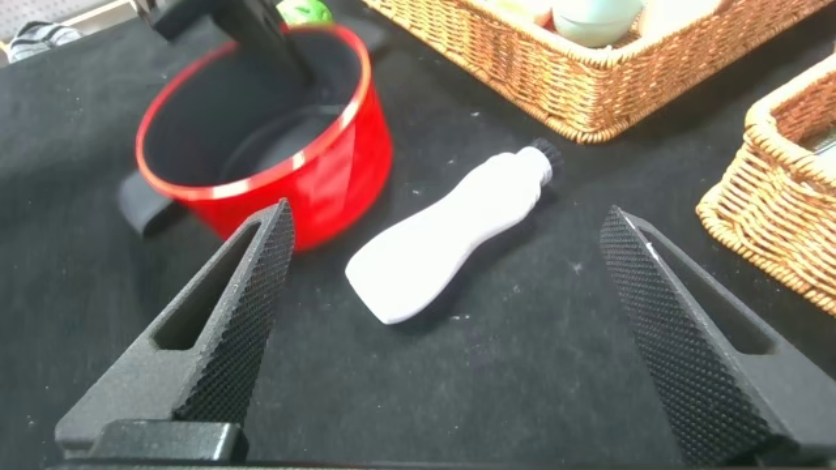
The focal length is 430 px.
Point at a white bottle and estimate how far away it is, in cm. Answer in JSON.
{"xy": [401, 268], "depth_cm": 22.9}
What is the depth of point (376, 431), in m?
0.207
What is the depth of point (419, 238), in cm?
23.4
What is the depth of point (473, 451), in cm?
19.5
